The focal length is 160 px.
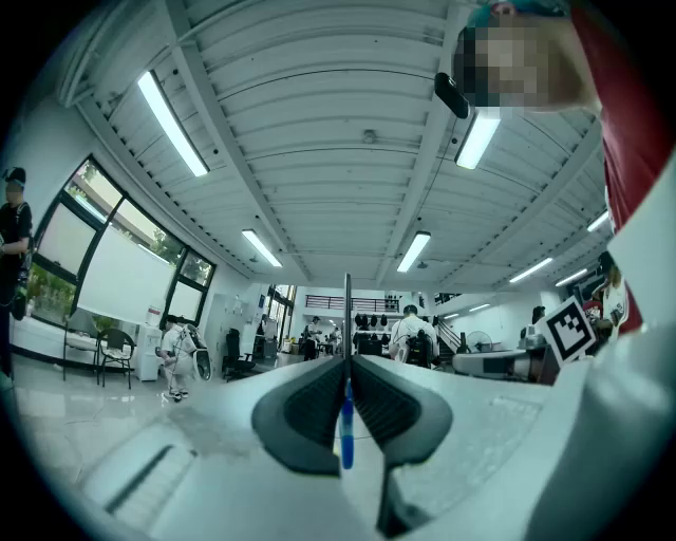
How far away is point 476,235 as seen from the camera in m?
2.108

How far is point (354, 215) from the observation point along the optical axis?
7.002ft

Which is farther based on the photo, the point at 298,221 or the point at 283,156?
the point at 298,221

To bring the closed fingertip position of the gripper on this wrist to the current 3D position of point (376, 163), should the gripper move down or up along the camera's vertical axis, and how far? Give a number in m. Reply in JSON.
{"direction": "up", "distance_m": 1.168}

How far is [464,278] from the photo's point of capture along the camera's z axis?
11.517 ft

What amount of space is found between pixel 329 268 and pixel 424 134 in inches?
124.59

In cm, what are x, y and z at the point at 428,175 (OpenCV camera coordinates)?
(83.1, -93.4, 126.4)

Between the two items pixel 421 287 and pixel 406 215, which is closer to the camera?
pixel 406 215

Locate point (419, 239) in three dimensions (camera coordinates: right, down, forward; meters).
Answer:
(1.025, -0.449, 1.923)

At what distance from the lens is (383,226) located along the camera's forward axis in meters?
2.299

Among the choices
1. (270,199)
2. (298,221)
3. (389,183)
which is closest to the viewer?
(389,183)

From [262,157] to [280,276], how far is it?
3.344m

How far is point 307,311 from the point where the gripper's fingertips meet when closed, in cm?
530.5

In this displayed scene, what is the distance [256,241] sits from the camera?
223.7 centimetres

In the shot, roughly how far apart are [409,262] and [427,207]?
0.980 metres

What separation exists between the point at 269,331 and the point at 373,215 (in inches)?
184.86

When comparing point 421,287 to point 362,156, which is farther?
point 421,287

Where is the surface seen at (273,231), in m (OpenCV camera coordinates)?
(-1.054, -0.649, 2.309)

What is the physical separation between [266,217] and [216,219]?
1.203 metres

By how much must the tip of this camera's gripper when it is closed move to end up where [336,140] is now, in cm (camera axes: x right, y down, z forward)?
(-5.1, -128.8, 109.9)

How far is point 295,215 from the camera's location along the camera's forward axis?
221.9 cm

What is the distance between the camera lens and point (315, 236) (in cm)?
269.5

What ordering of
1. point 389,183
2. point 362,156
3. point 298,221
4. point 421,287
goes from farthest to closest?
point 421,287, point 298,221, point 389,183, point 362,156

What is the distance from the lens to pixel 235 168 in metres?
1.289

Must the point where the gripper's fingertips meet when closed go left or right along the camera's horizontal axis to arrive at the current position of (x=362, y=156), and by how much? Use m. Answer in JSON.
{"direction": "right", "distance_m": 0.205}

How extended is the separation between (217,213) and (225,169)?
1.025 meters

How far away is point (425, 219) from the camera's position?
79.26 inches
